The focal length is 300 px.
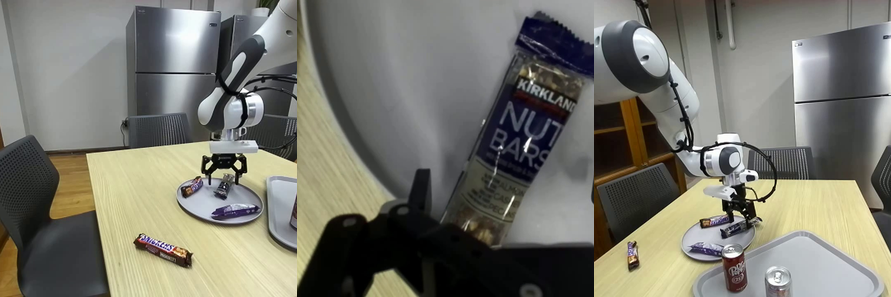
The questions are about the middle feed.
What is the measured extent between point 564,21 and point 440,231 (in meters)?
0.120

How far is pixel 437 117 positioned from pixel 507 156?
1.85 inches

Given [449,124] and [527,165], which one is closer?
[527,165]

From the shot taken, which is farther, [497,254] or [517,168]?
[517,168]

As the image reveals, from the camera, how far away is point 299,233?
204 mm

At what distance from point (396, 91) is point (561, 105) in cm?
8.6

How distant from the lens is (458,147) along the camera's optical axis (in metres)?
0.172

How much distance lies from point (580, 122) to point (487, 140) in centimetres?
5.5

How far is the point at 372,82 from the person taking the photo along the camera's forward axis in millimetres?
162

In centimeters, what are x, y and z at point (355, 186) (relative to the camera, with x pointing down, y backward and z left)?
(2.3, -19.0, 5.6)

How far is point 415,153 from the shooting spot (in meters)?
0.173

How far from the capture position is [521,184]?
14.7 cm

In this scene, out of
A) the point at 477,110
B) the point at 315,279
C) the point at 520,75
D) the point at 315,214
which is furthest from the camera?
the point at 315,214

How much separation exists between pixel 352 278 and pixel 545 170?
121 millimetres

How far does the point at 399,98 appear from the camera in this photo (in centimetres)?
16.6

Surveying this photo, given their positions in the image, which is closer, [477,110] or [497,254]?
[497,254]

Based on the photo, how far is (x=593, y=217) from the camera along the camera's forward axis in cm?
17.7

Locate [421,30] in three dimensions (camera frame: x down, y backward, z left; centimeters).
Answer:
(-6.1, -15.5, 1.2)

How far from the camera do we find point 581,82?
139mm

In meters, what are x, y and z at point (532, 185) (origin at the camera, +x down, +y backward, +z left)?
(0.022, -0.175, -0.051)

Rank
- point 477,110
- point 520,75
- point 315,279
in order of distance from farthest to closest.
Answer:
point 477,110 → point 520,75 → point 315,279

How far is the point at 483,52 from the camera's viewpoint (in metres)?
0.155

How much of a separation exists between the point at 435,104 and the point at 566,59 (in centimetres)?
7.0
